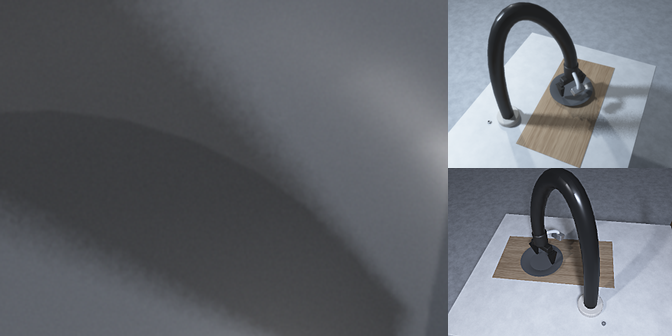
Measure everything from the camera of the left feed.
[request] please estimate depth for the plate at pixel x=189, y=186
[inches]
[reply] Approx. 3.9 inches
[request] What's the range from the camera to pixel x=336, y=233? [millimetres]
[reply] Approx. 100 millimetres
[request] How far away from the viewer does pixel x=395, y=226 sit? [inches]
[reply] Approx. 3.8 inches
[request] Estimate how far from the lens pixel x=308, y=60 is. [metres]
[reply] Approx. 0.086 metres
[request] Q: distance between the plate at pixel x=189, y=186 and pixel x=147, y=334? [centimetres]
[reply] Approx. 2.3 centimetres
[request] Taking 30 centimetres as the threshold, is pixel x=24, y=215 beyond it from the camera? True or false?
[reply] False
